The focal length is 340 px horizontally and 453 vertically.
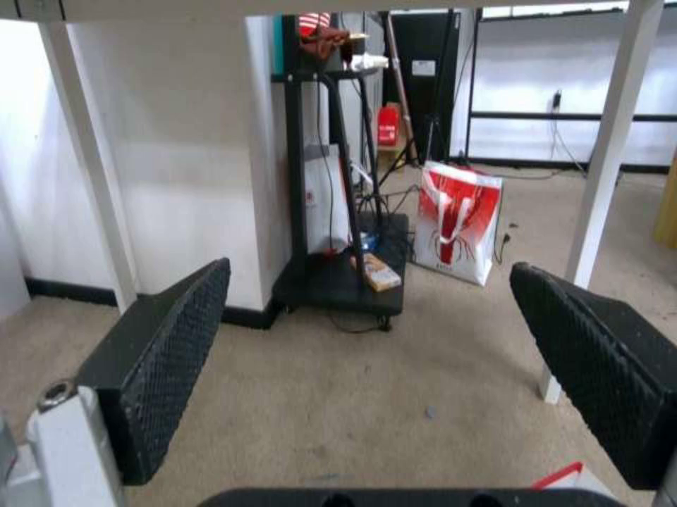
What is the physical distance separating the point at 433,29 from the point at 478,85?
478mm

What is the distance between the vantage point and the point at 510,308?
113.2 cm

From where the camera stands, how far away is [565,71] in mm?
2411

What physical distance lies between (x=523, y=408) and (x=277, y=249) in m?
0.76

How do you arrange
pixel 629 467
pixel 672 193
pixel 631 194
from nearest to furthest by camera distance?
1. pixel 629 467
2. pixel 672 193
3. pixel 631 194

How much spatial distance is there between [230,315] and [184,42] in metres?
0.58

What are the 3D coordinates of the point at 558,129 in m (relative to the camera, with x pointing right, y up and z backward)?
(1.650, 0.698, -2.514)

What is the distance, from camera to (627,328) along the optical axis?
3.19 inches

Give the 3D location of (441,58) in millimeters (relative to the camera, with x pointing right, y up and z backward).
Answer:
(752, 1055, -2438)

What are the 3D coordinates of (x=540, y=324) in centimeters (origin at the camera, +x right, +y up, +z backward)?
(6.3, -1.6, -10.4)

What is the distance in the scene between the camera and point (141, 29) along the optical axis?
86.2cm

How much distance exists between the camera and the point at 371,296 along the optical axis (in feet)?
3.47

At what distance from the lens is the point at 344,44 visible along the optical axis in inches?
38.01

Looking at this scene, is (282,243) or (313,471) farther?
(282,243)

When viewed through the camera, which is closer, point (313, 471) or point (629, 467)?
point (629, 467)

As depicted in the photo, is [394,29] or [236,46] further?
[394,29]

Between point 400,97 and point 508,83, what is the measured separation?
798mm

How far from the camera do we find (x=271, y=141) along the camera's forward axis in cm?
101.6

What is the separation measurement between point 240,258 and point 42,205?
2.257 feet

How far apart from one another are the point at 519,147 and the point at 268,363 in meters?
2.47

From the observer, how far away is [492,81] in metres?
2.54

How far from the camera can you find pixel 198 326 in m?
0.09

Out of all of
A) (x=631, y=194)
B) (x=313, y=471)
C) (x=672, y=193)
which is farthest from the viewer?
(x=631, y=194)
